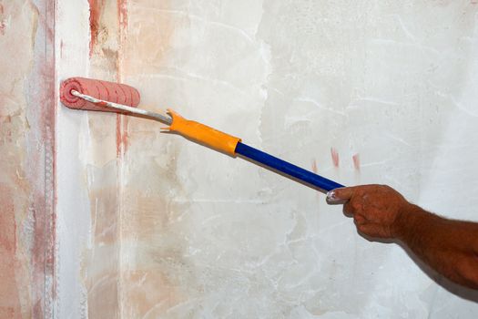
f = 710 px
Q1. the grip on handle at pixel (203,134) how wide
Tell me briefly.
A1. I'd estimate 2.8 centimetres.

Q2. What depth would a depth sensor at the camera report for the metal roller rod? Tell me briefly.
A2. The camera is 109.3 centimetres from the metal roller rod.

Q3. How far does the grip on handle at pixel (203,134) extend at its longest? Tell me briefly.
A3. About 11.9 centimetres, I think.

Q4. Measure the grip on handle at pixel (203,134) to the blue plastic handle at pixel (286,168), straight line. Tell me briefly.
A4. Roughly 13.9 centimetres in a straight line.

